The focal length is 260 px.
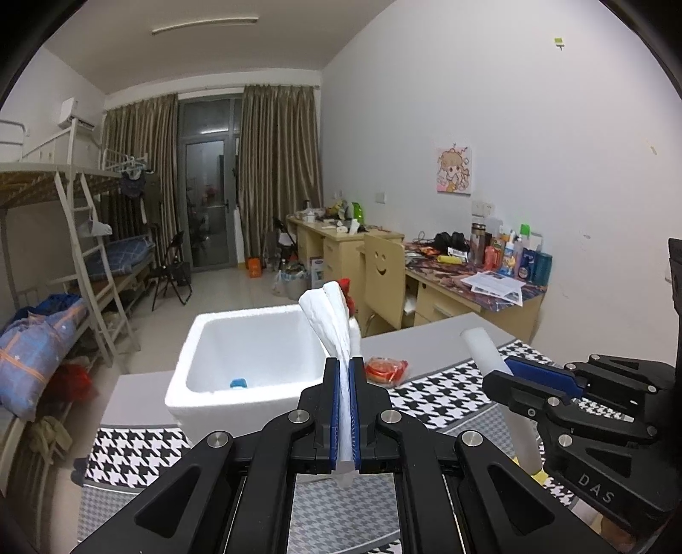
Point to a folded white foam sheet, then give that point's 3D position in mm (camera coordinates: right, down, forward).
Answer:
(332, 324), at (-6, 15, 139)

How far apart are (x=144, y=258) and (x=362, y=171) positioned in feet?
9.004

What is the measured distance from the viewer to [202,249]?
3415 millimetres

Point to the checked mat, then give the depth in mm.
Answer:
[444, 396], 402 mm

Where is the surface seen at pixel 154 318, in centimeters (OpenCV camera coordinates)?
(-190.6, 21.6, 214.5)

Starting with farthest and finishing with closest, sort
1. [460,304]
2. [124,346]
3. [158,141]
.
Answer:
[158,141]
[124,346]
[460,304]

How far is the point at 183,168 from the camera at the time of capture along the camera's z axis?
9.438 ft

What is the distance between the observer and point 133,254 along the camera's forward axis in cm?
233.5

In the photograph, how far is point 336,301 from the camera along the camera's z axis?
159 millimetres

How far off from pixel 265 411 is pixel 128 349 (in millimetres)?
2248

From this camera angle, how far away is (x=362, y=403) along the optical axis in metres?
0.086

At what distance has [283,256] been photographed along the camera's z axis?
312.9 centimetres

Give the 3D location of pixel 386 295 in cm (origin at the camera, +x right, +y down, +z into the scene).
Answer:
(21.6, -0.5, 130.2)

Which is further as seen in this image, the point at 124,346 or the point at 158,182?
the point at 158,182

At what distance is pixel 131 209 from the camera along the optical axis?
2.593 metres

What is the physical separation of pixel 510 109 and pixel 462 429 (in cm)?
146.8

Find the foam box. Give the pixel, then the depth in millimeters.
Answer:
(252, 362), 348 millimeters

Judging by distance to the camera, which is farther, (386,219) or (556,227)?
(386,219)

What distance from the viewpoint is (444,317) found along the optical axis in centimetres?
96.8

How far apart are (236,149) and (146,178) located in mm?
1367
